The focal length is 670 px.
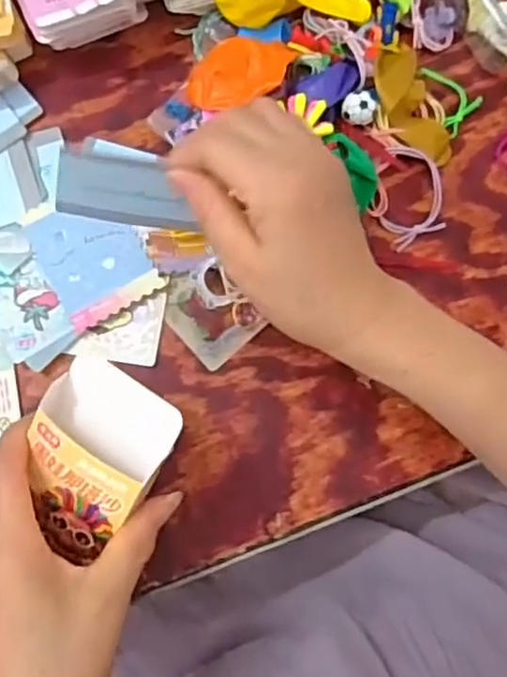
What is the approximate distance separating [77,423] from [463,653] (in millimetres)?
238

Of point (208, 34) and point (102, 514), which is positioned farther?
point (208, 34)

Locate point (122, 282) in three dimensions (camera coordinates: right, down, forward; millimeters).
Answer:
(-83, -36, 415)

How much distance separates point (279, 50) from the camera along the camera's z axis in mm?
423

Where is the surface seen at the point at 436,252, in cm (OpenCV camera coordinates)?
(11.6, -5.7, 44.2)

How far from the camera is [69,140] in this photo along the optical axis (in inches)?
17.11

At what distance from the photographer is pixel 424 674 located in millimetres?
386

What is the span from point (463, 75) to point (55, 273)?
31.0cm

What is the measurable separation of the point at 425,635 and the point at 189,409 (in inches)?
7.02

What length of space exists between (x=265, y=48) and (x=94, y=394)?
0.811 feet

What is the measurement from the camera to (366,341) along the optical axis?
1.056ft

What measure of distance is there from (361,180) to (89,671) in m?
0.30

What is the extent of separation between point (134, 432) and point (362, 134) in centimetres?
24.2

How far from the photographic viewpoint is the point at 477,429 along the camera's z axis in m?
0.34

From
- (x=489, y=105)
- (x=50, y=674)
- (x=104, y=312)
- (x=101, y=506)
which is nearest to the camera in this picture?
(x=50, y=674)

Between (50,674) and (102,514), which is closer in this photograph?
(50,674)

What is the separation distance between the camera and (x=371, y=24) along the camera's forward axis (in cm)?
45.3

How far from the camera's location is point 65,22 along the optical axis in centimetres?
40.4

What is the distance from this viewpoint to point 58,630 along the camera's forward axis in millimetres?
304

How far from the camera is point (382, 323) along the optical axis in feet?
1.06

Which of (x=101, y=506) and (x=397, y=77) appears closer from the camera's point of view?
(x=101, y=506)

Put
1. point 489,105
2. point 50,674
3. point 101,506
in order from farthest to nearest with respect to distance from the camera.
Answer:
point 489,105, point 101,506, point 50,674

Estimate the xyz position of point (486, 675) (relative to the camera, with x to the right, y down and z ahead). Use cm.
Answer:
(11.6, 16.8, 38.0)
